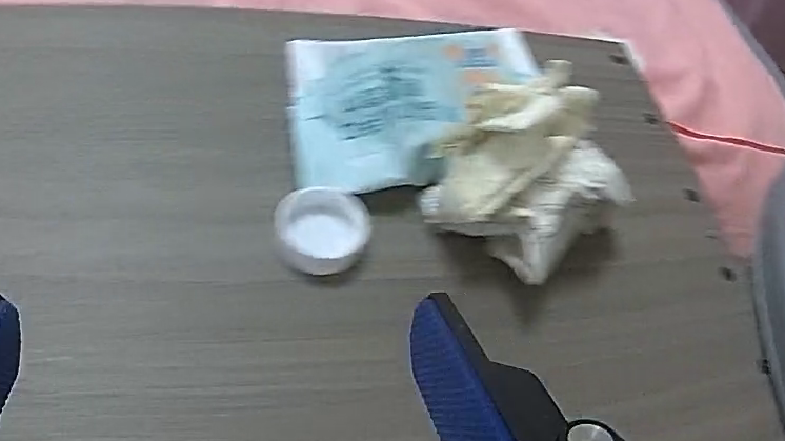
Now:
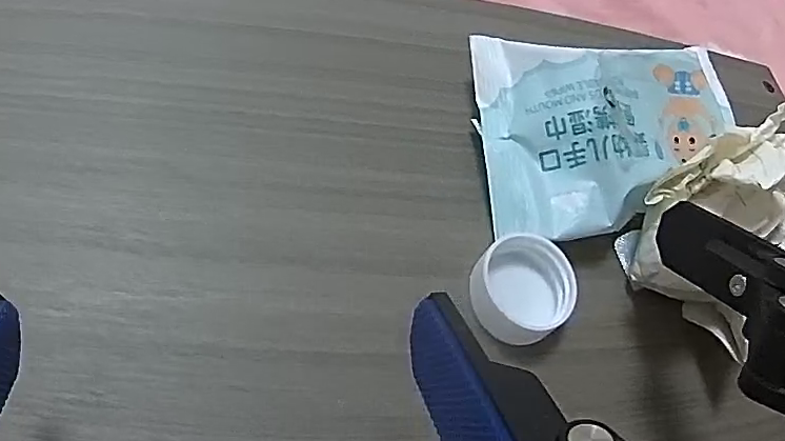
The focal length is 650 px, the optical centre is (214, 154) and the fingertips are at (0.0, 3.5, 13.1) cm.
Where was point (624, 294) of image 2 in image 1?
[429, 235]
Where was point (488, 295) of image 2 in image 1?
[287, 237]
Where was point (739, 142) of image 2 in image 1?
[510, 97]
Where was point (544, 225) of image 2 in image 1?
[342, 182]
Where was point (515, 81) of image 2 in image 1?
[324, 72]
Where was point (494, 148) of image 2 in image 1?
[304, 127]
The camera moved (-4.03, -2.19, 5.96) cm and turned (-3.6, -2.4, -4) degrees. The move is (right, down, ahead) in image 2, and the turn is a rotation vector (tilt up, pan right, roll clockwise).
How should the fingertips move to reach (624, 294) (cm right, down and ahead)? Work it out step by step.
Match in image 1: (429, 235)
Lens distortion: too large to triangulate
Depth by eye: about 16.9 cm
Right of the camera: about 12.7 cm
Down from the camera: about 4.3 cm
From the fingertips = (right, down, depth) - fingertips = (12.7, 4.3, 16.9) - (0.0, 3.5, 13.1) = (12.7, 0.8, 3.8) cm
Between the fingers? no
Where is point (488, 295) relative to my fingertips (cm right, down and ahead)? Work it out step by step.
Match in image 1: (287, 237)
Lens distortion: too large to triangulate
Depth by eye: about 15.5 cm
Right of the camera: about 7.1 cm
Down from the camera: about 3.7 cm
From the fingertips = (right, down, depth) - fingertips = (7.1, 3.7, 15.5) - (0.0, 3.5, 13.1) = (7.1, 0.2, 2.4) cm
Between the fingers? no
